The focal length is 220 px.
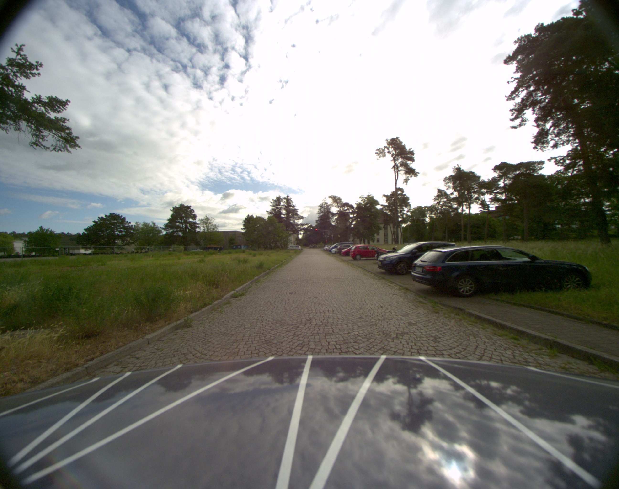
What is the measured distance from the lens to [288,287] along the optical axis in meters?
8.94

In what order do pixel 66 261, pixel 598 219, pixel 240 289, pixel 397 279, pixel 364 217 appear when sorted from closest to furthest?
pixel 240 289 < pixel 397 279 < pixel 598 219 < pixel 66 261 < pixel 364 217

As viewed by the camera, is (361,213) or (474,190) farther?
(361,213)

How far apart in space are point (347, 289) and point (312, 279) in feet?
8.94

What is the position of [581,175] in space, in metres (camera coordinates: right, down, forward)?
(21.64, -5.71, 17.36)

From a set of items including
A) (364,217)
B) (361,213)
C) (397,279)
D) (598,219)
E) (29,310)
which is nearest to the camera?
(29,310)

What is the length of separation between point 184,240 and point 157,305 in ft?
283

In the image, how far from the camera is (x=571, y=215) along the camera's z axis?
1879 centimetres

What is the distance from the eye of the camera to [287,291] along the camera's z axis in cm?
820

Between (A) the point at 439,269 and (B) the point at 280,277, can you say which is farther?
(B) the point at 280,277

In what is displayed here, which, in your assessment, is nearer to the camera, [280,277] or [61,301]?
[61,301]

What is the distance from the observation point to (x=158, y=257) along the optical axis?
103 ft

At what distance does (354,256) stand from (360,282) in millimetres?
11722

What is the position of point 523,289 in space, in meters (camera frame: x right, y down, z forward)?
(5.82, 1.17, 5.94)

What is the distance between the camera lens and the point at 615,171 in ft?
54.4

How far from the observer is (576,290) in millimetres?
5945

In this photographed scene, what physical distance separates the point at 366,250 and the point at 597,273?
48.0 ft

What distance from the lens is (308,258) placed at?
85.1 feet

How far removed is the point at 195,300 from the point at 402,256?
9.14m

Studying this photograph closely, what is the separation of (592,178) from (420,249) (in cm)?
1829

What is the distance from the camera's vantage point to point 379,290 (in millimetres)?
8133

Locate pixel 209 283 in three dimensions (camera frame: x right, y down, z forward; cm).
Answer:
(-369, 132, 793)

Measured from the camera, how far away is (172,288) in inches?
282
